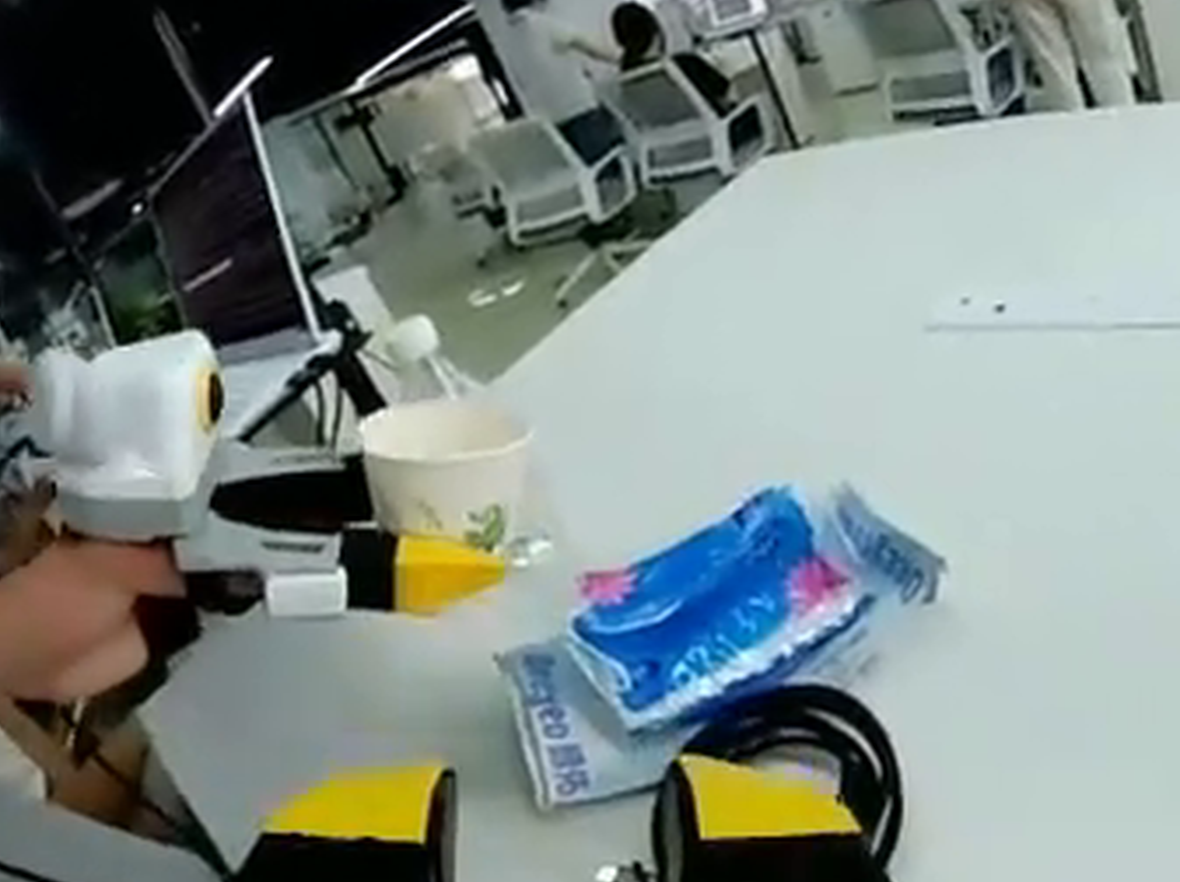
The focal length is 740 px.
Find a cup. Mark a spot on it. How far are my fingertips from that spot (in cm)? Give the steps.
Where the fingertips would meet: pixel (601, 734), depth: about 12.8 cm
Cup: pixel (470, 460), depth: about 27.7 cm
Ahead = object depth - fingertip depth = 27.7 - 12.8 = 14.9 cm
Right of the fingertips: about -3.7 cm
Down from the fingertips: about -4.5 cm
Total distance = sqrt(ahead^2 + right^2 + down^2) = sqrt(14.9^2 + (-3.7)^2 + (-4.5)^2) = 16.0 cm
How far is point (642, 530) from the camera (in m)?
0.46
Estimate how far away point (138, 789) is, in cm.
58.8
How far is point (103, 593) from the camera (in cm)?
24.7
